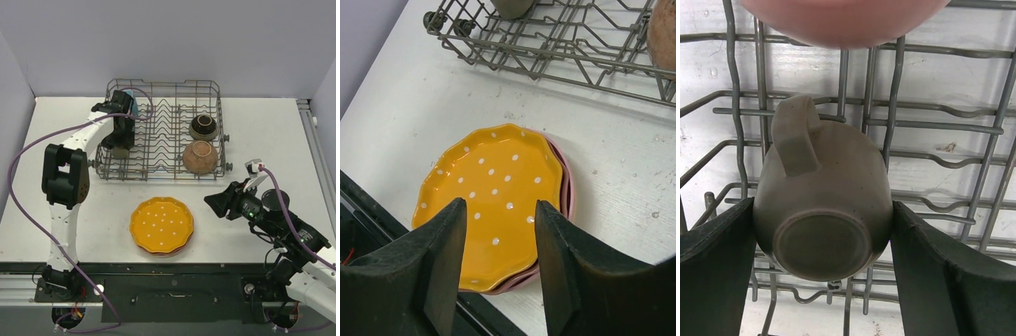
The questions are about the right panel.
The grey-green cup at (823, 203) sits 4.0cm from the gripper's fingertips.
